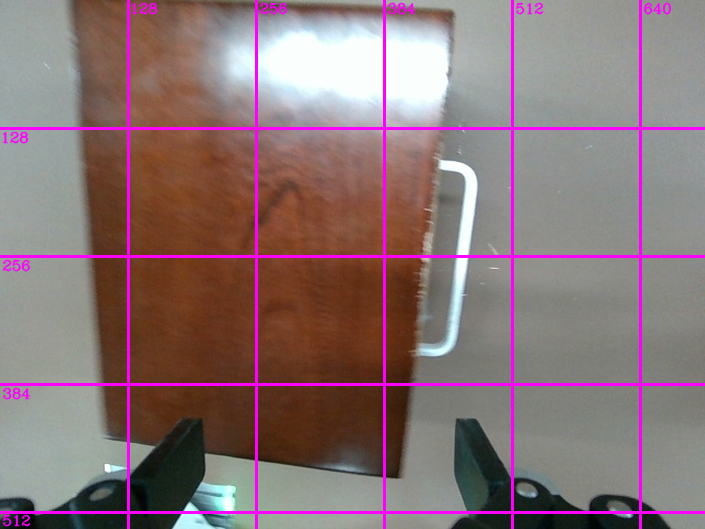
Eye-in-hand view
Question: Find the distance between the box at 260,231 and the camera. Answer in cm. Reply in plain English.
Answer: 30.8 cm or so.

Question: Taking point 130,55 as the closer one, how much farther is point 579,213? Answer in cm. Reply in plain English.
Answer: Depth difference is 19.1 cm.

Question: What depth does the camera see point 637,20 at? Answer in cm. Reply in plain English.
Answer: It's 43.0 cm away.

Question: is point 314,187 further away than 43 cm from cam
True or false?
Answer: False

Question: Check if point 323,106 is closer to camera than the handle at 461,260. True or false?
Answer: True

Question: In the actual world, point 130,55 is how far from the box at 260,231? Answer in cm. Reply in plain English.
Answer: It's about 14.8 cm.

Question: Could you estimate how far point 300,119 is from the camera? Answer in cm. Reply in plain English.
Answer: 28.7 cm from the camera.

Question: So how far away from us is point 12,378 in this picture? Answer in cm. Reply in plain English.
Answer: Around 61.8 cm.

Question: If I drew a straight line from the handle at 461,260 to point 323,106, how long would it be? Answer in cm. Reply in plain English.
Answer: Best guess: 17.5 cm.

